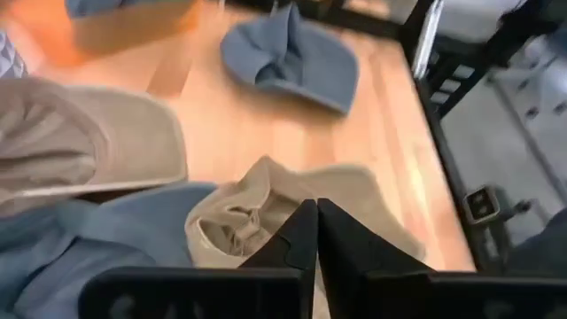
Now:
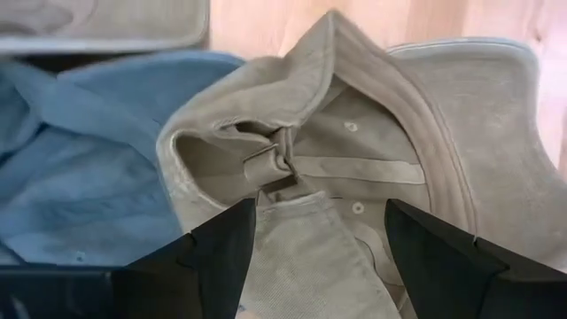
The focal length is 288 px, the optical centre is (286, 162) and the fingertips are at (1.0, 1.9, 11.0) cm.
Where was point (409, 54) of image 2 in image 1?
[310, 174]
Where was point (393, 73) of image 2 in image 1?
[302, 184]
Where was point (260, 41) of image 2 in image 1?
[222, 174]
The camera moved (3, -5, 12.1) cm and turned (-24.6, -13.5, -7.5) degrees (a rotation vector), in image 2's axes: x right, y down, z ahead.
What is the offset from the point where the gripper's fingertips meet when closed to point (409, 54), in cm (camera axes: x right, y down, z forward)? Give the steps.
Match in image 1: (310, 174)
Lens distortion: small, but there's too little parallax to triangulate reliably
Depth ≈ 18.9 cm
Right of the camera ≈ 8.2 cm
Down from the camera ≈ -7.2 cm
Offset = (right, down, depth) - fingertips = (8.2, -7.2, 18.9) - (1.0, 1.9, 11.0) = (7.2, -9.1, 7.9) cm
If I closed now, would that point be between the fingertips? no
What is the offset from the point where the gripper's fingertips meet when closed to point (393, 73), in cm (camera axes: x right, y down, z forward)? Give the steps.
Match in image 1: (302, 184)
Lens distortion: small, but there's too little parallax to triangulate reliably
Depth ≈ 18.4 cm
Right of the camera = (x - centre x) · depth / focal length = (393 - 286) · 18.4 / 288 = 6.8 cm
Down from the camera = (y - centre y) · depth / focal length = (73 - 162) · 18.4 / 288 = -5.7 cm
Offset = (right, down, depth) - fingertips = (6.8, -5.7, 18.4) - (1.0, 1.9, 11.0) = (5.8, -7.6, 7.4) cm
If I closed now, would that point be between the fingertips? no
